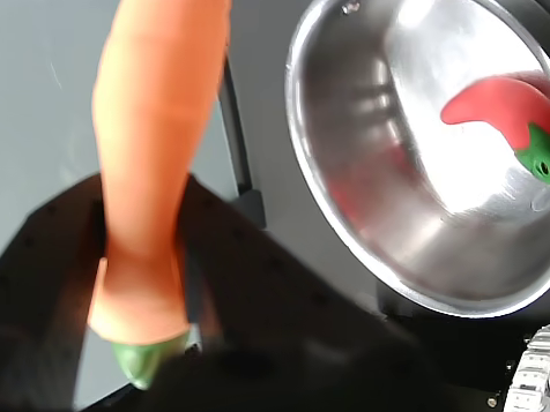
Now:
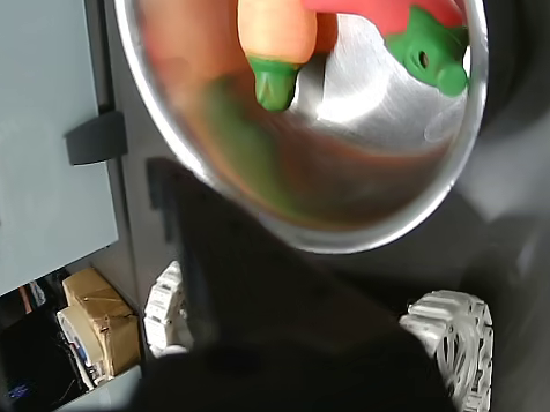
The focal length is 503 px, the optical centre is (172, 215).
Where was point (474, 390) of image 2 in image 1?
out of view
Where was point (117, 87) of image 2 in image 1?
[254, 167]
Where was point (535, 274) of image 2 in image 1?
out of view
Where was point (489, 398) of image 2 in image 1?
out of view
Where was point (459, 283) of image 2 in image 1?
out of view
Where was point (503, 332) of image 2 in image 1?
out of view
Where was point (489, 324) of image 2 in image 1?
out of view
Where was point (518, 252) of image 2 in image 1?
out of view
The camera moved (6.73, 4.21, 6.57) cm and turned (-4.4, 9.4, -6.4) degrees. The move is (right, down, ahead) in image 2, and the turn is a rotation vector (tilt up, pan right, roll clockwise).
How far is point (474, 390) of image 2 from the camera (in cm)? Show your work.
In image 1: out of view, so can't triangulate
Estimated depth: about 26.7 cm
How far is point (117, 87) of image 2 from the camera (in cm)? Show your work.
In image 1: (254, 167)
Lens distortion: too large to triangulate
Estimated depth: about 51.7 cm
